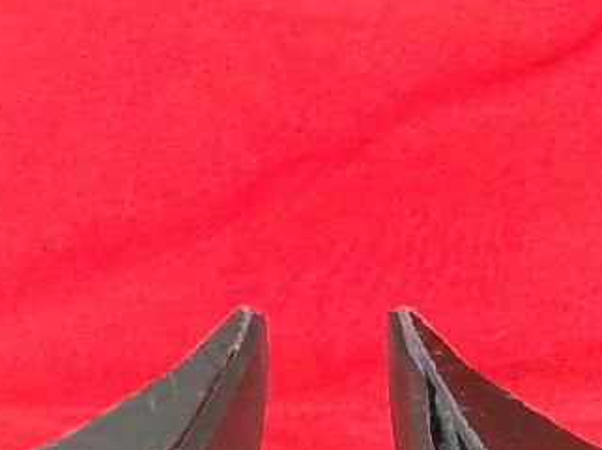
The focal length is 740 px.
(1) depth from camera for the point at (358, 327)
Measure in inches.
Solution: 8.4 inches
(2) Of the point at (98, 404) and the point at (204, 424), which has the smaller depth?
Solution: The point at (204, 424)
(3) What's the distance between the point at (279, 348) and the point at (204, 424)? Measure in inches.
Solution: 5.3 inches
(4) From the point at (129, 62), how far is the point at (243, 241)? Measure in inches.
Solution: 2.2 inches
